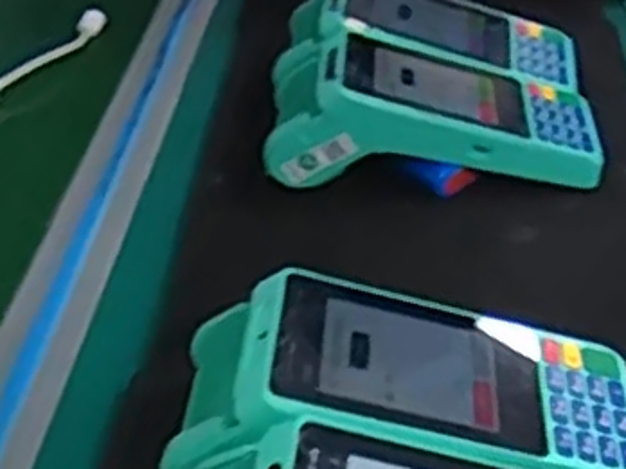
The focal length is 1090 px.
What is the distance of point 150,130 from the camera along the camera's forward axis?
0.646 metres

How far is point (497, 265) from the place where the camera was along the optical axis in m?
0.518

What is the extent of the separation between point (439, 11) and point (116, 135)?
0.690 ft

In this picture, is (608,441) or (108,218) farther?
(108,218)

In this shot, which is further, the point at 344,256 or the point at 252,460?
the point at 344,256

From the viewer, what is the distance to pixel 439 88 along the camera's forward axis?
575 mm

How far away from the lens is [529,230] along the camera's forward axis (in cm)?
53.5

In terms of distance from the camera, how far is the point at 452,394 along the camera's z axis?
39.1 centimetres

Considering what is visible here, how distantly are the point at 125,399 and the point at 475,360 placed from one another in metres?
0.155

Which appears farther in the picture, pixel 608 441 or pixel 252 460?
pixel 608 441

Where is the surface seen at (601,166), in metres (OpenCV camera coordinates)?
(0.152, -0.036, 0.562)

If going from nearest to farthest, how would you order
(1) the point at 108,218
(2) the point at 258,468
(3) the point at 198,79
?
(2) the point at 258,468 → (1) the point at 108,218 → (3) the point at 198,79

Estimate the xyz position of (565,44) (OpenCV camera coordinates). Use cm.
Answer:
(15.6, -11.8, 66.4)

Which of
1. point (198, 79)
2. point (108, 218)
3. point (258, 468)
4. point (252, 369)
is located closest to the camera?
point (258, 468)

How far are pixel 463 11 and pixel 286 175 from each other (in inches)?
6.97

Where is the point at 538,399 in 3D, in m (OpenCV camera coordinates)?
(0.084, 0.062, 0.400)

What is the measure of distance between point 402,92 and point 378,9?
104 mm

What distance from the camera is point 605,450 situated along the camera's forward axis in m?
0.385

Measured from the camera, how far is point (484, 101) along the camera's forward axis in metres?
0.577

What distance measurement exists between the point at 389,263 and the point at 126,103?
25.7 centimetres

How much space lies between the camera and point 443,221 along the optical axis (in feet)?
1.767

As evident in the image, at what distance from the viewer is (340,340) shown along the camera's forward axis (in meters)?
0.399

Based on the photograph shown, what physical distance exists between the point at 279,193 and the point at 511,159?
0.400 feet
